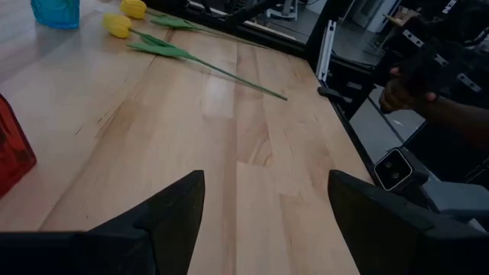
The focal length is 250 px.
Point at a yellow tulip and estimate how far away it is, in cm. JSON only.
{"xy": [116, 23], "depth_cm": 39.0}
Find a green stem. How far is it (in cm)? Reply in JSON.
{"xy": [254, 85], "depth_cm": 43.1}
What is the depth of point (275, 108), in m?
0.399
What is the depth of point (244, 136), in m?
0.316
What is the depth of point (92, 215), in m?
0.183
